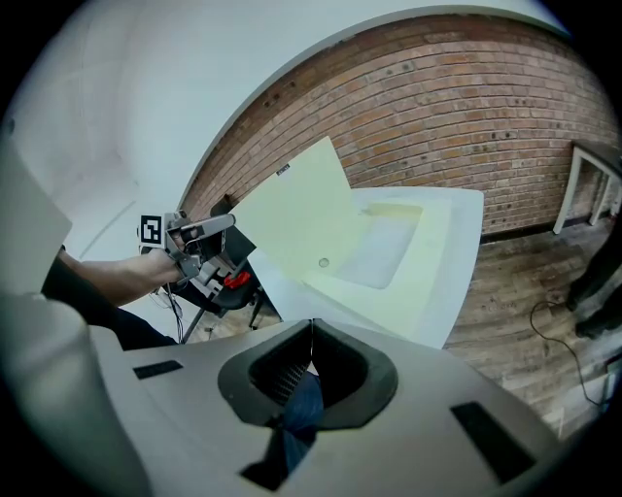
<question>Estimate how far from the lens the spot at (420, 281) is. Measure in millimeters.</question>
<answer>approximately 185 mm</answer>
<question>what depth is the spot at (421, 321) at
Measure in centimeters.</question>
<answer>approximately 19.3 cm</answer>
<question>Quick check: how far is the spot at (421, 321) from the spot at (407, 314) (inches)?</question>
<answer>approximately 2.5 in</answer>
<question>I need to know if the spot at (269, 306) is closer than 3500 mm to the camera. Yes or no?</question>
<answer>yes</answer>
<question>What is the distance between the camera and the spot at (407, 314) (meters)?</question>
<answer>approximately 0.168 m</answer>
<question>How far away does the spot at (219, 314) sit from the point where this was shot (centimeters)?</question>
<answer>approximately 184.3 cm</answer>
